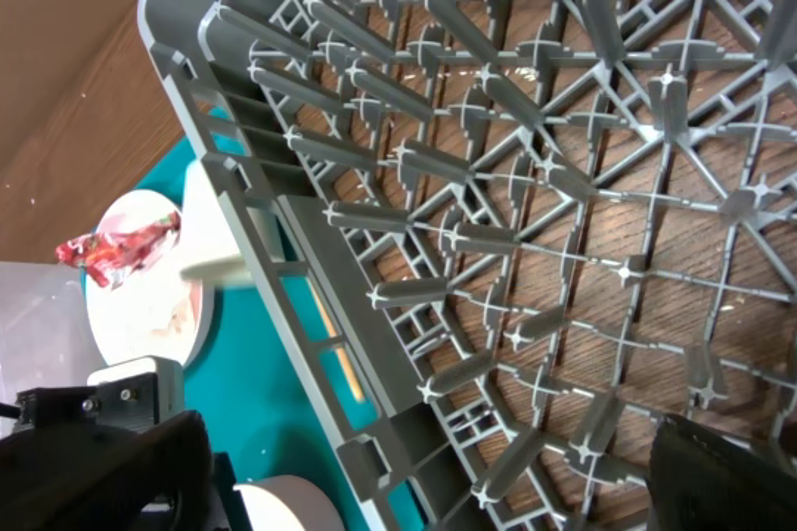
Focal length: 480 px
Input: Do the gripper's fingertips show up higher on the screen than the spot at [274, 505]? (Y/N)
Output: Y.
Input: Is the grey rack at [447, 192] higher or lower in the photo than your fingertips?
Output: Higher.
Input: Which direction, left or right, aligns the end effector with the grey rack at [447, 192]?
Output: Right.
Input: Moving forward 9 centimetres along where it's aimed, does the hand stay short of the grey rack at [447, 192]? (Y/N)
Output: Y.
